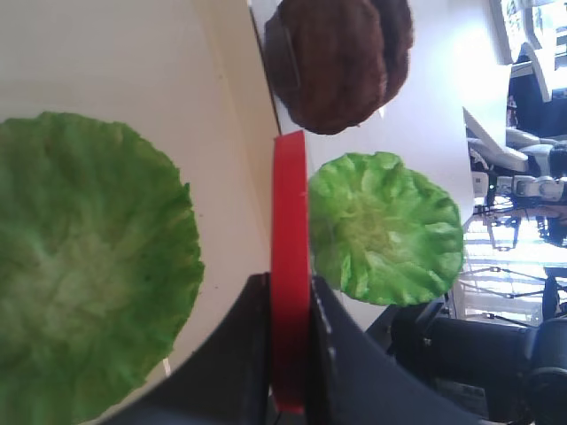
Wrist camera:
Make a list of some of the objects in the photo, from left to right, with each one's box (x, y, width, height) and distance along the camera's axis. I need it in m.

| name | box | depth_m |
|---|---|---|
| green lettuce leaf | [0, 112, 204, 313] | 0.179 |
| brown burger patty | [265, 0, 144, 135] | 0.254 |
| green lettuce leaf | [309, 152, 154, 153] | 0.306 |

